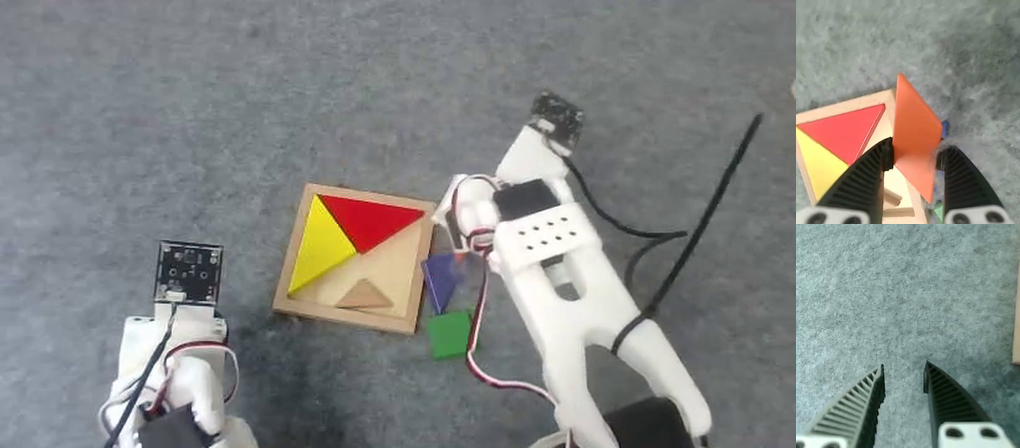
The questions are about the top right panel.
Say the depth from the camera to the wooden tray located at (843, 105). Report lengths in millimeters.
197 mm.
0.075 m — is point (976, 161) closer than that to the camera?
No.
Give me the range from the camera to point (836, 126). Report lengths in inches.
8.0 in.
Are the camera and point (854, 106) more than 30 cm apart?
No.
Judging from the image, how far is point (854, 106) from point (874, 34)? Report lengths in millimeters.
65 mm.
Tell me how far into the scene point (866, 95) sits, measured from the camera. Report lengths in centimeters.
20.0 cm.
